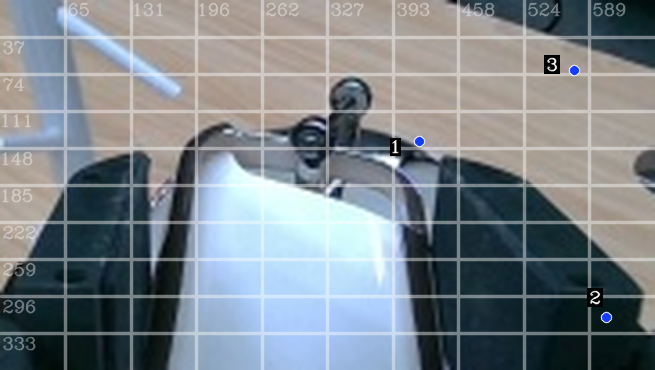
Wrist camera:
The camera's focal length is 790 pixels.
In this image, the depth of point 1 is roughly 43.9 cm.
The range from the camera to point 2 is 7.7 cm.
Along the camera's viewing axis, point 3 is 49.6 cm out.
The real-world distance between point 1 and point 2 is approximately 36.4 cm.
